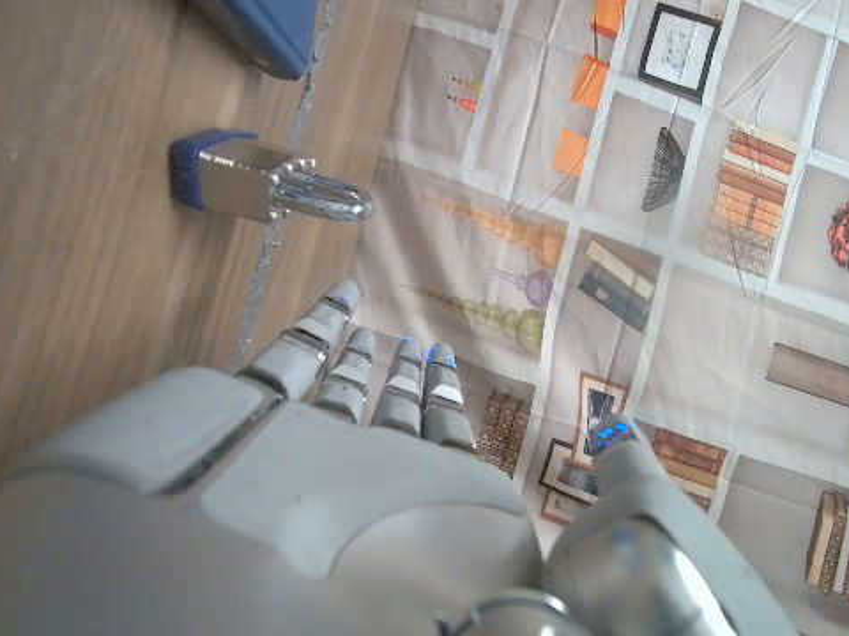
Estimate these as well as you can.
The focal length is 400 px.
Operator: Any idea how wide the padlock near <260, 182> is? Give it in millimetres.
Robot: about 31 millimetres
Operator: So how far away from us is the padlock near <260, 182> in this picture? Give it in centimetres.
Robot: about 16.0 centimetres
